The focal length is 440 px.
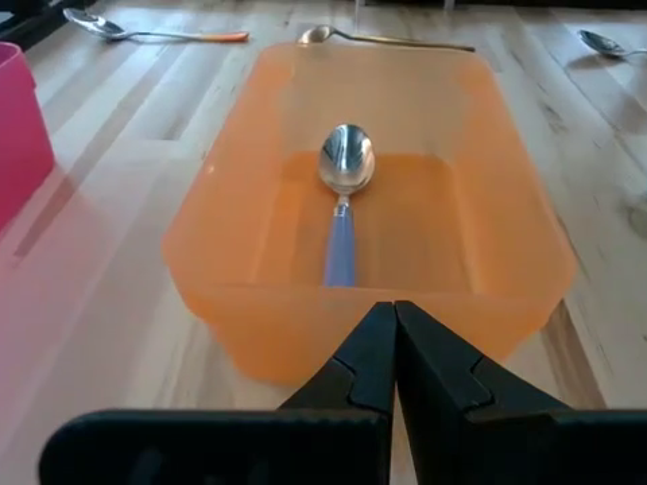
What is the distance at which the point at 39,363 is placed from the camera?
187 mm

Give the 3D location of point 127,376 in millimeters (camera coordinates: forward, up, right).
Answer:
(181, -54, -79)

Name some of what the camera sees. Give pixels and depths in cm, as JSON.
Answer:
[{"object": "purple-handled spoon", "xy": [343, 202], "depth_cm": 24.2}]

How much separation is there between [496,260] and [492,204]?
29 mm

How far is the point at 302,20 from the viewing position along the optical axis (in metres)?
0.48

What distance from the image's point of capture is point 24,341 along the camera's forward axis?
0.20 meters

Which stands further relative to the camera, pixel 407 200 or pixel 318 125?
pixel 318 125

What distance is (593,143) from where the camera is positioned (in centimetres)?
29.9

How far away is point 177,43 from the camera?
0.44 meters

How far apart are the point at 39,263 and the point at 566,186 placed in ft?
0.99

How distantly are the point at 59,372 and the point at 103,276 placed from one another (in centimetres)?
5.2

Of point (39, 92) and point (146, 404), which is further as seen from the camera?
point (39, 92)

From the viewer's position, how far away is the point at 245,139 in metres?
0.21

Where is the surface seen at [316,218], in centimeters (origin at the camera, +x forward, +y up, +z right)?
(24.7, 1.3, -0.4)

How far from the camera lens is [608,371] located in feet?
0.57

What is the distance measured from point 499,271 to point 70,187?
24.8cm

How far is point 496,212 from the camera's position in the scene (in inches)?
7.92

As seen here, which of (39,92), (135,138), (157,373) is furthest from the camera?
(39,92)
